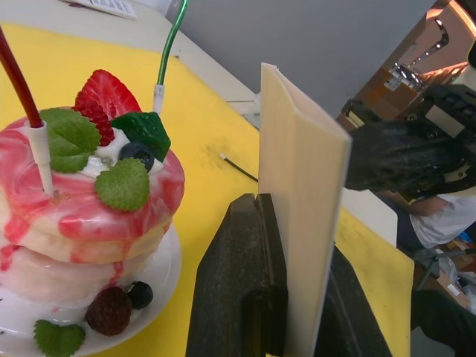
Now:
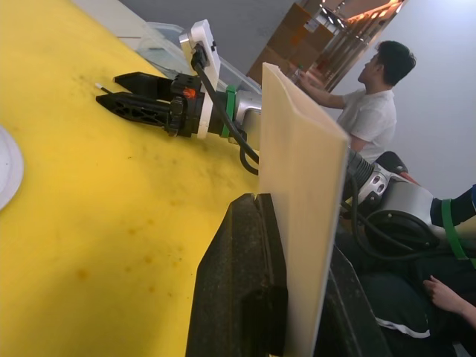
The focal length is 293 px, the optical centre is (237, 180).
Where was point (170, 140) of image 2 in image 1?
hidden
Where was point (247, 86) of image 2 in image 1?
hidden
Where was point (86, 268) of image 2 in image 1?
out of view
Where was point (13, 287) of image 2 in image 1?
out of view
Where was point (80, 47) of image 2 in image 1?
[204, 117]
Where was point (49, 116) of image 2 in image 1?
[188, 190]
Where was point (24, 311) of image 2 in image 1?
out of view
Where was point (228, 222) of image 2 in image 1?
on the gripper
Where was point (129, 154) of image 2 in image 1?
hidden
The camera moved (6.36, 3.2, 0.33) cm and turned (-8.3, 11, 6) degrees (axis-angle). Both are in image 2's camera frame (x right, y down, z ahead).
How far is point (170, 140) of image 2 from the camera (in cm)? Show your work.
Match in image 1: hidden, so can't triangulate
Depth by eye ≈ 31.5 cm
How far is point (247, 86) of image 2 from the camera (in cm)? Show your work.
Match in image 1: hidden, so can't triangulate
Depth by eye ≈ 56.0 cm
